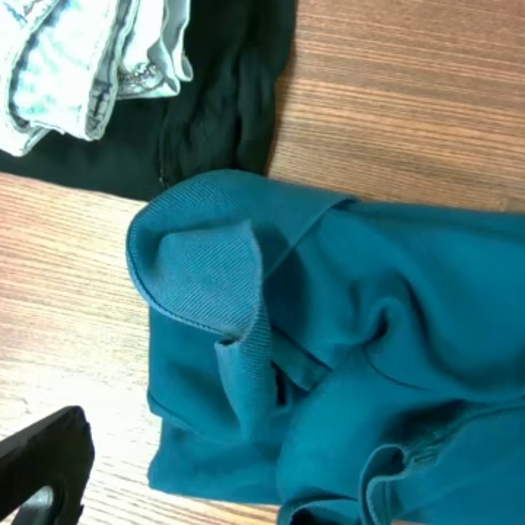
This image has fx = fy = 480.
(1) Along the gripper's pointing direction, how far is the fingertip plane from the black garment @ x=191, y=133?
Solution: 17.8 cm.
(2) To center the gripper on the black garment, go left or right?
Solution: From what I can see, left.
